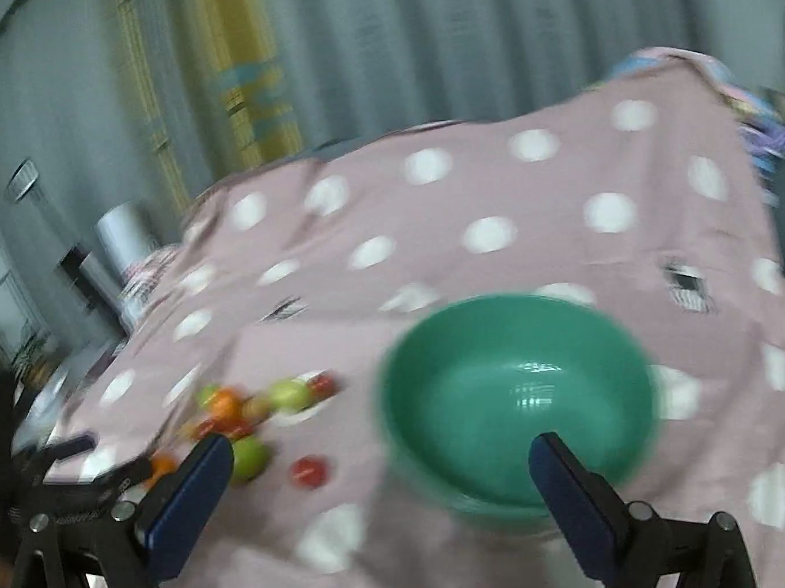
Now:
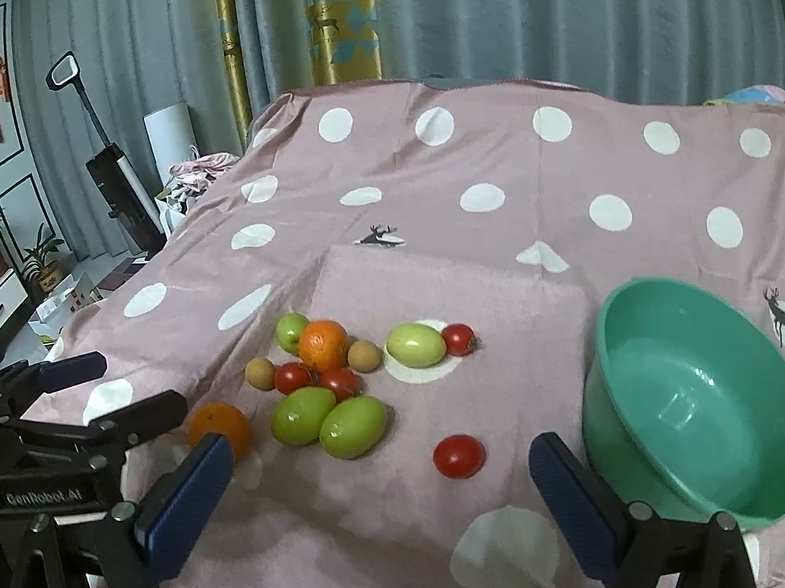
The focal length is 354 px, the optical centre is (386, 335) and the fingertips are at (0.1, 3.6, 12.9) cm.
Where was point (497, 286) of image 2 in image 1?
[361, 335]
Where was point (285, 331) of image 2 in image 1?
[205, 399]
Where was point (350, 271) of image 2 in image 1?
[252, 345]
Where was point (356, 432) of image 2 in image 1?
[242, 465]
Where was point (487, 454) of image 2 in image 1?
[334, 468]
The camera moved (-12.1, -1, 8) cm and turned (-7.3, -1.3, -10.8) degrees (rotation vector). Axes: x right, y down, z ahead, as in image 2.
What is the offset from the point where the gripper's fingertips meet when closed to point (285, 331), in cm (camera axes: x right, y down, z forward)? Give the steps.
Same point in image 1: (205, 399)
Lens distortion: too large to triangulate
Estimated depth ~ 29.9 cm
Right of the camera ~ -8.7 cm
Down from the camera ~ -0.4 cm
From the fingertips = (right, down, depth) - fingertips = (-8.7, -0.4, 29.9) - (0.1, 3.6, 12.9) = (-8.8, -4.0, 17.0) cm
Would closing now pinch that exact spot? no
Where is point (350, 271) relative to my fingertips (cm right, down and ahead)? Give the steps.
Same point in image 1: (252, 345)
Lens distortion: too large to triangulate
Estimated depth ~ 36.9 cm
Right of the camera = (x - centre x) * depth / focal length = (350 - 386) * 36.9 / 354 = -3.8 cm
Down from the camera = (y - centre y) * depth / focal length = (271 - 335) * 36.9 / 354 = -6.7 cm
From the fingertips = (right, down, depth) - fingertips = (-3.8, -6.7, 36.9) - (0.1, 3.6, 12.9) = (-3.9, -10.3, 24.0) cm
Would closing now pinch that exact spot? no
